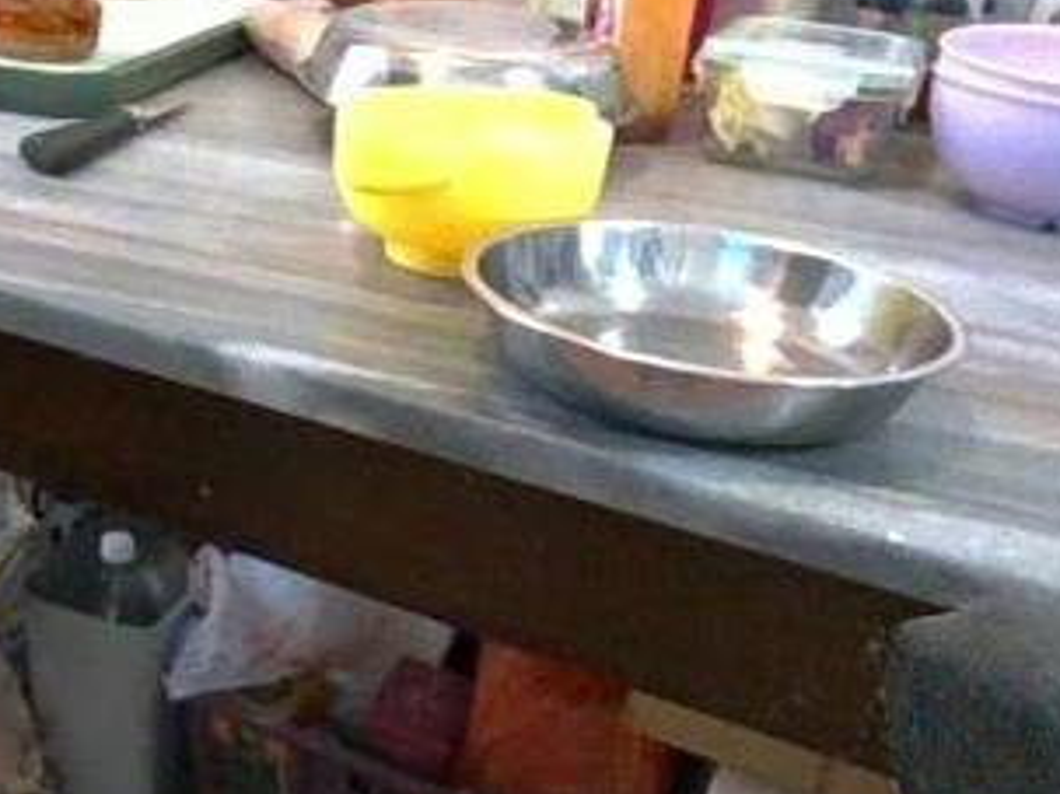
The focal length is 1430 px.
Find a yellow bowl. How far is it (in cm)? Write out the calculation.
Position in the image: (442, 162)
Opposite edges: (337, 180), (603, 180)
Apparent size = 603 - 337 = 266 px
Real size: about 9.9 cm
Distance from the camera = focal length * real size / apparent size = 1430 * 9.9 / 266 = 53.2 cm
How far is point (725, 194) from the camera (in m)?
0.71
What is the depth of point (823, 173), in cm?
75.9
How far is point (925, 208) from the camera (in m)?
0.73
